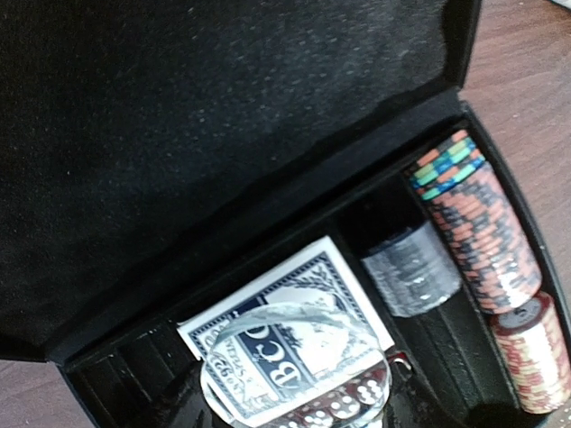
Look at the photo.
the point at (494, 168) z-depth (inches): 5
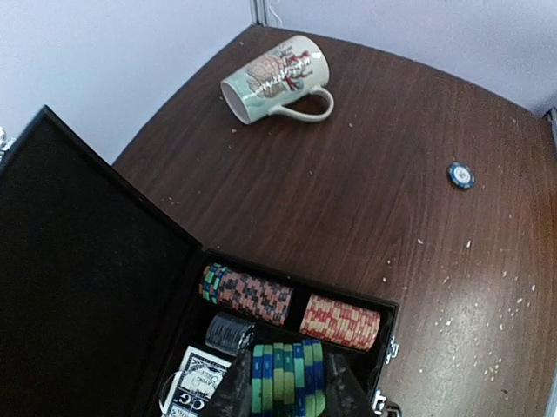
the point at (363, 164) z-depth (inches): 15
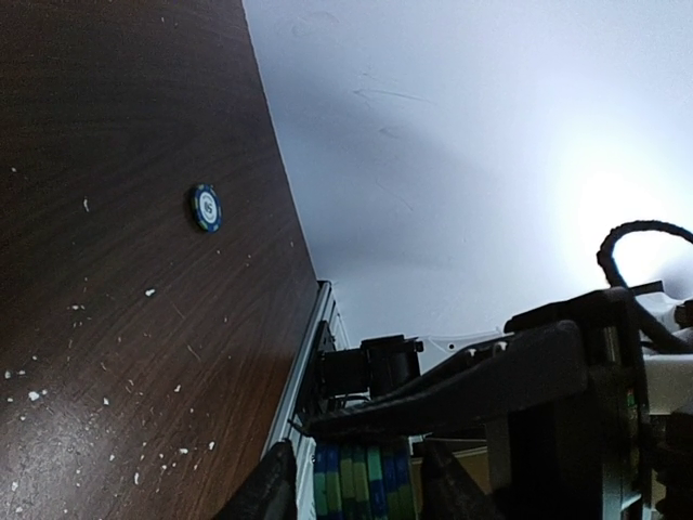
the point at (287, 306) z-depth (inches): 18
